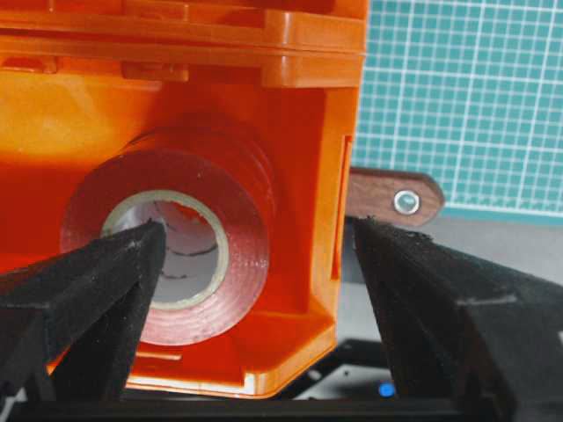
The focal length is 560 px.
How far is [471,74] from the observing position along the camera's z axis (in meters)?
0.411

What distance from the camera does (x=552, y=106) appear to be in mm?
411

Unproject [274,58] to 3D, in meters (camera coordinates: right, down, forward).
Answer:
(0.001, -0.037, 0.141)

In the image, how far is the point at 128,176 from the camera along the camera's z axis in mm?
149

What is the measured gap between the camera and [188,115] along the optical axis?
20.5 cm

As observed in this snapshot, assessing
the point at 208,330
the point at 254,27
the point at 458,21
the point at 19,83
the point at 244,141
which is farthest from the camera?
the point at 458,21

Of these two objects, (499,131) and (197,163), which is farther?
(499,131)

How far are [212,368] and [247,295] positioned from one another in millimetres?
33

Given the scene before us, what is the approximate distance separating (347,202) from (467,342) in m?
0.170

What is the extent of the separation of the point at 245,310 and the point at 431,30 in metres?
0.319

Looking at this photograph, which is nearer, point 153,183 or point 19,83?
point 153,183

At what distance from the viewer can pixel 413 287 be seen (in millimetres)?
120

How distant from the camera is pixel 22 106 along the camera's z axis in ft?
0.709

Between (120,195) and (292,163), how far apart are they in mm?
78

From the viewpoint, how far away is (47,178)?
223 mm

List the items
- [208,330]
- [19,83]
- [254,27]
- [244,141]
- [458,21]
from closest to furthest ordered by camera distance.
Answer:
1. [254,27]
2. [208,330]
3. [244,141]
4. [19,83]
5. [458,21]

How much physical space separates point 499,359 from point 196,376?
10.5 centimetres

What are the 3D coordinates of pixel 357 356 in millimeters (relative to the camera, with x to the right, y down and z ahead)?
(75, 128, 481)

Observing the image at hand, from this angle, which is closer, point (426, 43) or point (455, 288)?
point (455, 288)

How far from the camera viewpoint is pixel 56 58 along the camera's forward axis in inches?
5.75

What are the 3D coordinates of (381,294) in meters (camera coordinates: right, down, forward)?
(0.029, 0.022, 0.145)

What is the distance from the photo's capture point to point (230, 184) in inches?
5.86

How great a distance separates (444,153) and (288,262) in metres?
0.252
